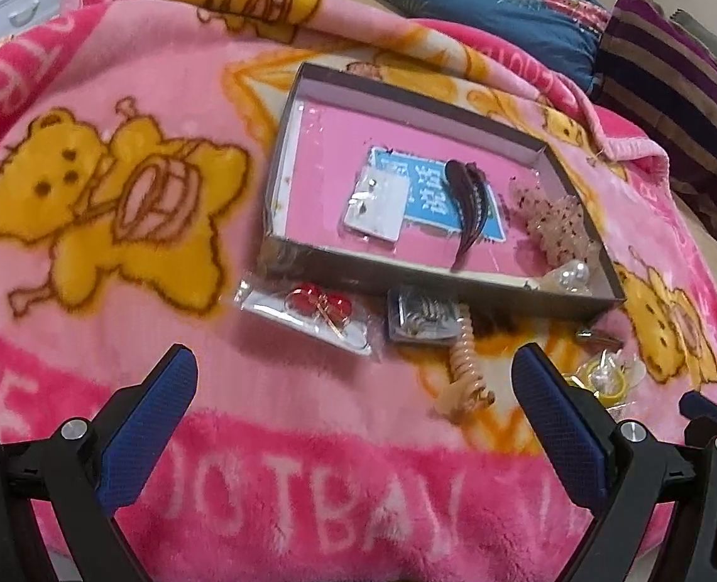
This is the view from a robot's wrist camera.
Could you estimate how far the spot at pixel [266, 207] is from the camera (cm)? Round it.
21 centimetres

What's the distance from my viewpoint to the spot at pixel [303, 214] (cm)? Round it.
27 centimetres

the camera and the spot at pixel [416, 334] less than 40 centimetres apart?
yes

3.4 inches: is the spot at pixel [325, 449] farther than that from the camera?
yes

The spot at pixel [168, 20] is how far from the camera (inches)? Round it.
12 inches

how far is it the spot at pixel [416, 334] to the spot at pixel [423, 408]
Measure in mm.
44 millimetres

